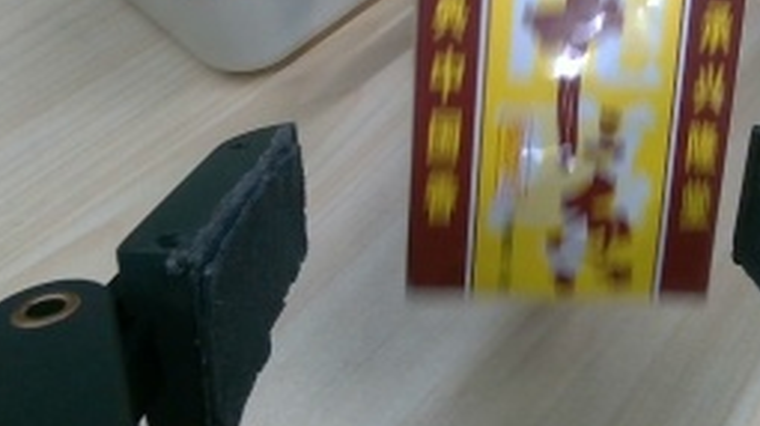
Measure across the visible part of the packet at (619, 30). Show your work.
Actual span ~ 5.7 cm
Opposite edges: (421, 21), (736, 36)
Apparent span = sqrt((736 - 421)**2 + (36 - 21)**2) = 315 px
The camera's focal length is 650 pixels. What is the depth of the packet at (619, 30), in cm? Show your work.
Depth = focal length * actual span / apparent span = 650 * 5.7 / 315 = 11.8 cm
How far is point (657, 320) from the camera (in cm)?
17.8
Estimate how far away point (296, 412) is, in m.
0.167
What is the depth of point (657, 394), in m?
0.166
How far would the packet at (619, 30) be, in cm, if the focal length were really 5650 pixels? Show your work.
Depth = focal length * actual span / apparent span = 5650 * 5.7 / 315 = 102.2 cm
